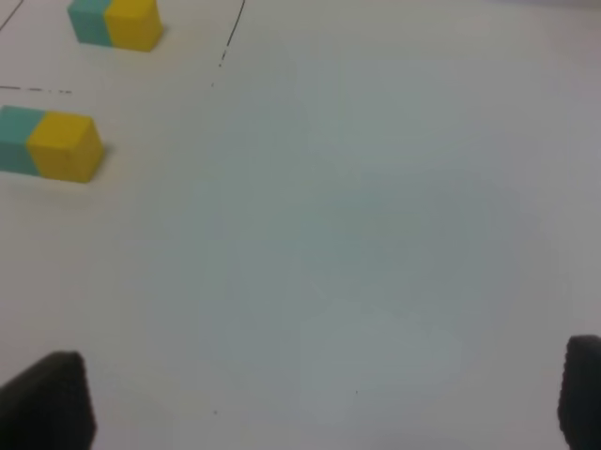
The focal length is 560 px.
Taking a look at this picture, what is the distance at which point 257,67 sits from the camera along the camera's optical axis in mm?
536

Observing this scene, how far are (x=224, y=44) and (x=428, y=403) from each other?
392 mm

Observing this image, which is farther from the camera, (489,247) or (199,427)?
(489,247)

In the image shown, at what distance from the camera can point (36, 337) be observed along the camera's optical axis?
0.36 m

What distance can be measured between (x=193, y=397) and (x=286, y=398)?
0.06m

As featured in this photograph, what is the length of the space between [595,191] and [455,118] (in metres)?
0.12

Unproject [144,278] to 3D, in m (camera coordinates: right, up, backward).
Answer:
(-0.106, -0.035, -0.389)

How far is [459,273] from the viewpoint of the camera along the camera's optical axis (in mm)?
388

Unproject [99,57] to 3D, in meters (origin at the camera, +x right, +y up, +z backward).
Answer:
(-0.191, 0.164, -0.547)

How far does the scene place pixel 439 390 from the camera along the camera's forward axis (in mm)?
337

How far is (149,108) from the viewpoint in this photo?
502mm

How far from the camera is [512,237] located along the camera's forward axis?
406 millimetres

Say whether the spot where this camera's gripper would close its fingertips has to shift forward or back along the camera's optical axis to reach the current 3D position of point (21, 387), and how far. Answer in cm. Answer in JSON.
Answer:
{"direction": "back", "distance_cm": 2.0}

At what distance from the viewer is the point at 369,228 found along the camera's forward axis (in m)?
0.41

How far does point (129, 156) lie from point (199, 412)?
0.23m

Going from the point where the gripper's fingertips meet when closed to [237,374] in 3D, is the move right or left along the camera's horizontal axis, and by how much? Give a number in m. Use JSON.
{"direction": "left", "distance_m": 0.042}

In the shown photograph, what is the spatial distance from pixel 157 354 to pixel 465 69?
37.3 cm

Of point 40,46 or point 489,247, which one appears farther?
point 40,46

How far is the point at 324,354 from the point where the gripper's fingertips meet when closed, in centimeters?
23.8

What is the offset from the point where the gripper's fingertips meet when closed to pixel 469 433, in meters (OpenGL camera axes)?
(0.091, -0.085, -0.202)

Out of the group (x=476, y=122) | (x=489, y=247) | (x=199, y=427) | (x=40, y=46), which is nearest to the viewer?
(x=199, y=427)

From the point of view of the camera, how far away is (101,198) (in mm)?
436

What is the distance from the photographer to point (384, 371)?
0.34 metres

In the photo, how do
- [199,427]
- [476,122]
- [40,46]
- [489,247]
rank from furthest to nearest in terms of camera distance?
[40,46] → [476,122] → [489,247] → [199,427]

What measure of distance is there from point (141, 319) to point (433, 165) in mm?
251

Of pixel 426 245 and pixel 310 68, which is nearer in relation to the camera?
pixel 426 245

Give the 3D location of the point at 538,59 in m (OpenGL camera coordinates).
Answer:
(0.224, 0.158, -0.534)
